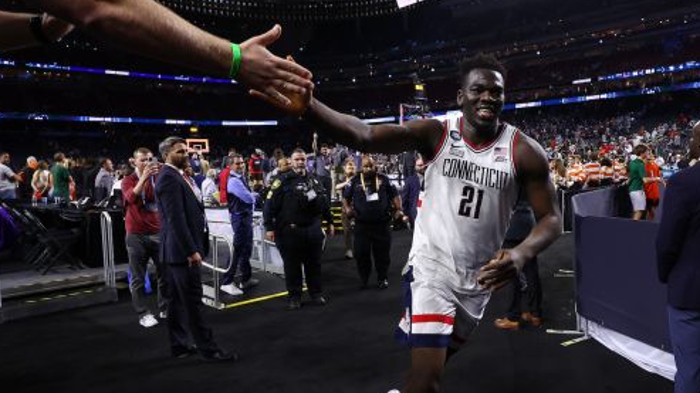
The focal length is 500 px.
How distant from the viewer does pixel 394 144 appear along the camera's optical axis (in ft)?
9.90

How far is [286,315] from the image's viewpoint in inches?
295

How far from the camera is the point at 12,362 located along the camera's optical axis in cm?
614

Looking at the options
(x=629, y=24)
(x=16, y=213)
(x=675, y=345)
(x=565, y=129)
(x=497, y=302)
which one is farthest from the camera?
(x=565, y=129)

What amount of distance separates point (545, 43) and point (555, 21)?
65.9 inches

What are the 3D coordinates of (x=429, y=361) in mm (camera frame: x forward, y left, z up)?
(2816, -466, -949)

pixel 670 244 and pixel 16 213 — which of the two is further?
pixel 16 213

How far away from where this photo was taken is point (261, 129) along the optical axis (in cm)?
4877

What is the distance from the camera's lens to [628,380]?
14.1ft

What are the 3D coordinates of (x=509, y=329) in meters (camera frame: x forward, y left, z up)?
(6.04, -2.02, -1.69)

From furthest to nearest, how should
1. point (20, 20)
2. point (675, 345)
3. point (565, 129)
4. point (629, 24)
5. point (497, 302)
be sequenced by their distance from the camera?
1. point (565, 129)
2. point (629, 24)
3. point (497, 302)
4. point (675, 345)
5. point (20, 20)

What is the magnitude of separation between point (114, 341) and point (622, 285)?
6.11 metres

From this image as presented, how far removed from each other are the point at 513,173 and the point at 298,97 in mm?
1806

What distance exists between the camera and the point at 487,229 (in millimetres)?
3078

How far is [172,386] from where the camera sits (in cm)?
514

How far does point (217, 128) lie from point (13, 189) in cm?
3490

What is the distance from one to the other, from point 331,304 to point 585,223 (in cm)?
409

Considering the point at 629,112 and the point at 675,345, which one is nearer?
the point at 675,345

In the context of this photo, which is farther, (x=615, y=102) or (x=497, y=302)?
(x=615, y=102)

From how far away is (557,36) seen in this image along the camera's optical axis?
3572 centimetres

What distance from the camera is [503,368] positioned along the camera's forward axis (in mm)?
4884

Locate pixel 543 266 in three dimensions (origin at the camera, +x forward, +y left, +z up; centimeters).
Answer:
(972, -396, -142)

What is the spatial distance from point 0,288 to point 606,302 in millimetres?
8306
